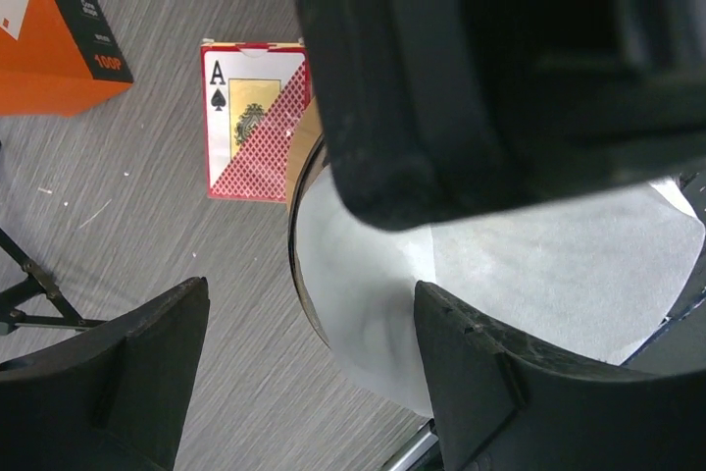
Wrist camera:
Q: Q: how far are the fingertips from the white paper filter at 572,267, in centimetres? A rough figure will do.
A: 8 centimetres.
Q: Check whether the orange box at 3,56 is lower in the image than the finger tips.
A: No.
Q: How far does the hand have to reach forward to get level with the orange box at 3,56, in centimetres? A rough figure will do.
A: 9 centimetres.
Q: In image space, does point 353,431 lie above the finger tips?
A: No.
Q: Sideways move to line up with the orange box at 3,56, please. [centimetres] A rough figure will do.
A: 13 centimetres to the left.
